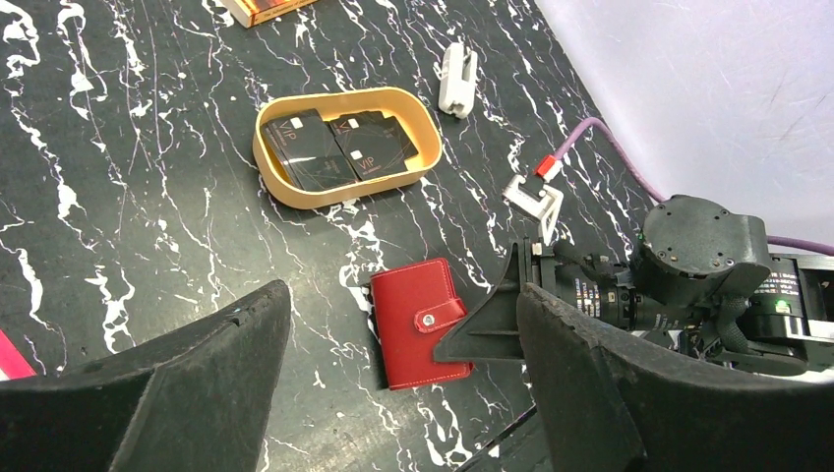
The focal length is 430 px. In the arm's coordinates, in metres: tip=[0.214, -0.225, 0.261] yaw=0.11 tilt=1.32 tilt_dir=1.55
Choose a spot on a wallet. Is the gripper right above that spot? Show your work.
Wallet: at (418, 305)
Going straight down, the gripper lands at: (272, 368)
Error right in the image ~ 0.111 m
Error up in the image ~ 0.054 m
Image right, in the arm's axes = (cos(yaw), sin(yaw)) = (cos(0.11), sin(0.11)) = (0.994, 0.110)
Image up, in the arm's axes = (-sin(yaw), cos(yaw)) = (-0.110, 0.994)
Move = error right * image right + error up * image up = 0.111 * (0.994, 0.110) + 0.054 * (-0.110, 0.994) = (0.104, 0.066) m
New position = tip + move = (0.214, -0.225) + (0.104, 0.066) = (0.318, -0.159) m
Length of the move = sqrt(0.104**2 + 0.066**2) = 0.123 m
Lined up (within 0.02 m)? 0.123 >= 0.02, so no
